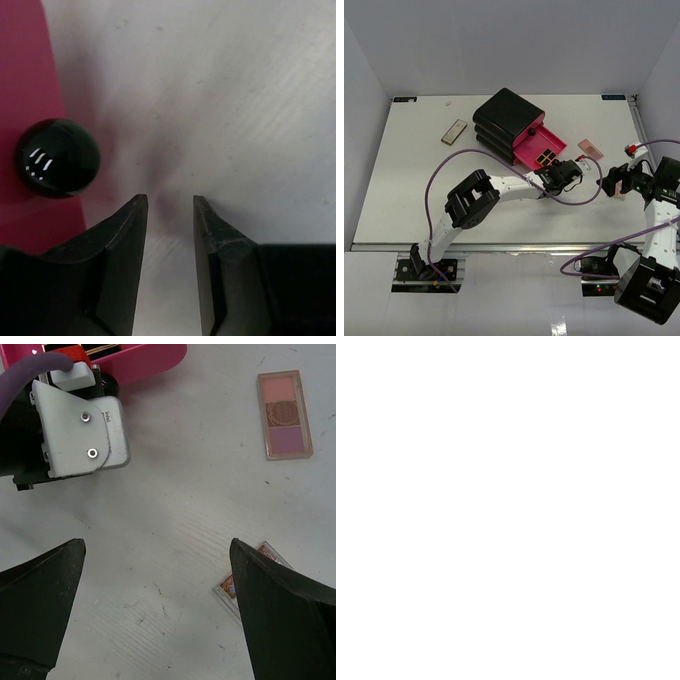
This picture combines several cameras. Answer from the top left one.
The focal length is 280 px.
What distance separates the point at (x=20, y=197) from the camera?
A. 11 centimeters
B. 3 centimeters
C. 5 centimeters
A. 11 centimeters
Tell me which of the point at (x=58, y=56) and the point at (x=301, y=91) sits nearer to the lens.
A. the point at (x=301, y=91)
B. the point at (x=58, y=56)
A. the point at (x=301, y=91)
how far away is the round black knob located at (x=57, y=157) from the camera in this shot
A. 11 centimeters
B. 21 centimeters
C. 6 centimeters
A. 11 centimeters
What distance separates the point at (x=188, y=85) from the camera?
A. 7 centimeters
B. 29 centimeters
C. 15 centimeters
C. 15 centimeters
